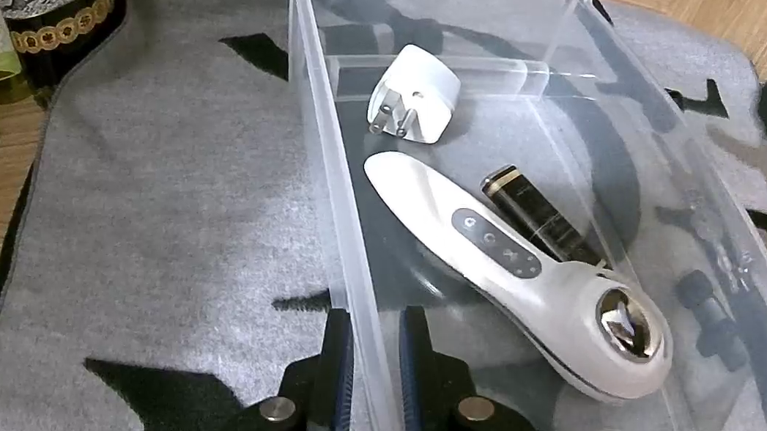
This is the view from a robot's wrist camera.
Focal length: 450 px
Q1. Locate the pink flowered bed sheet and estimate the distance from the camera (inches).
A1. Pink flowered bed sheet not found

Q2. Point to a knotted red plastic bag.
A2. No knotted red plastic bag visible

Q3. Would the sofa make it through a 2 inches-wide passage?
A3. Not in frame

Q4. 1 inch wide hole, the white plug adapter pass or not
A4. No

Q5. Point to a black-and-gold lighter, then give the depth in inches.
A5. column 539, row 212, 7.7 inches

Q6. Do you see a grey mat anywhere?
A6. Yes

